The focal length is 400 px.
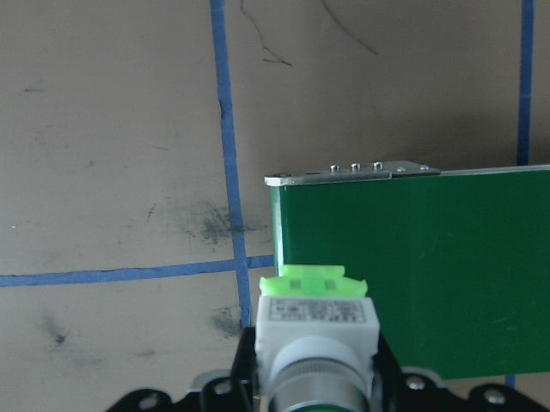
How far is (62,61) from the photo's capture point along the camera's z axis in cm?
30.7

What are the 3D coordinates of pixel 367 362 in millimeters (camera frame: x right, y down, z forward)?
(28, 51, 126)

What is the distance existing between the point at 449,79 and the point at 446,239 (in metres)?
0.135

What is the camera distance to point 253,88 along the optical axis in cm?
31.6

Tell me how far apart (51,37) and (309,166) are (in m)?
0.224

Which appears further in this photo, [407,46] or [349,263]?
[407,46]

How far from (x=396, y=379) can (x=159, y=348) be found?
28.8cm

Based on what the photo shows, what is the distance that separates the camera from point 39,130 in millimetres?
316

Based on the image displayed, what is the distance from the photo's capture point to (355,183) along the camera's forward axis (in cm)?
26.1

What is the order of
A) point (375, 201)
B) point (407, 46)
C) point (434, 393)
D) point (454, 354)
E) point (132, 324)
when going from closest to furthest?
point (434, 393) → point (375, 201) → point (454, 354) → point (407, 46) → point (132, 324)

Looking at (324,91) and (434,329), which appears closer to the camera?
(434,329)

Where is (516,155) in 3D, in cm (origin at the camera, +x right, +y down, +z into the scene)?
(19.8, -4.0, 33.3)

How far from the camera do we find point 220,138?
322mm

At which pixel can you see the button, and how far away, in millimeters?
(315, 318), 120 millimeters

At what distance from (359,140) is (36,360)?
342 millimetres

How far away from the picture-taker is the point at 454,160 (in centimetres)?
33.2

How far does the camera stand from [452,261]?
0.906ft

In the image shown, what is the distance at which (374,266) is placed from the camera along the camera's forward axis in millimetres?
274
